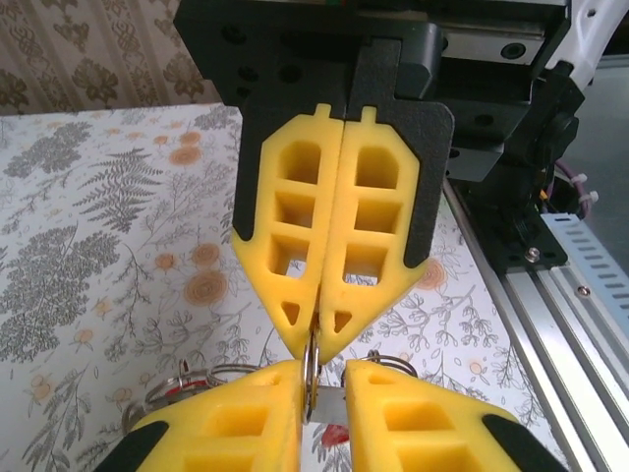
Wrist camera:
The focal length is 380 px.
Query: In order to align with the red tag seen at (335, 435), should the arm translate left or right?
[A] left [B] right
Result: [B] right
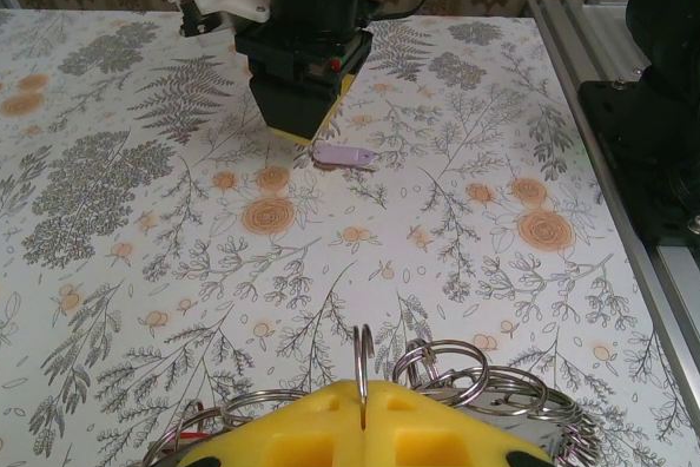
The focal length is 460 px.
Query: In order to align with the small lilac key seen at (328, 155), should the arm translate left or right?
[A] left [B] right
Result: [A] left
